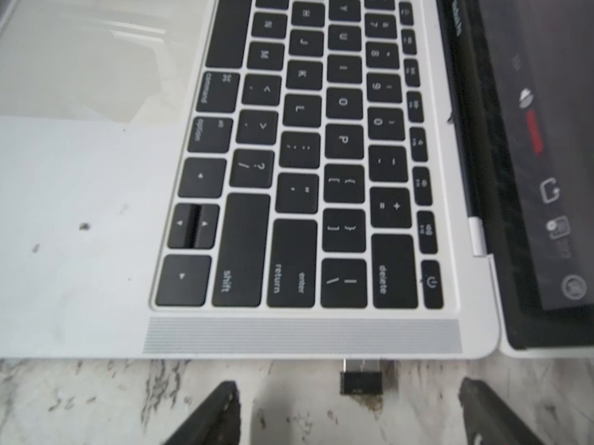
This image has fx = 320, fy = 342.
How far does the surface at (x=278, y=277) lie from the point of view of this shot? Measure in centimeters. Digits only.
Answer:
11.5
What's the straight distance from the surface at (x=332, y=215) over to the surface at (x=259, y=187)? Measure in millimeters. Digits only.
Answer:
31
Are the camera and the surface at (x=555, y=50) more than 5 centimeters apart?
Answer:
Yes.
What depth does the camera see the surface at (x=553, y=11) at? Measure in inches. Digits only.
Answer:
3.8
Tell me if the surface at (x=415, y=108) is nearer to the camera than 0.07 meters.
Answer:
No.
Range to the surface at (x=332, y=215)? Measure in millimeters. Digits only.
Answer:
122
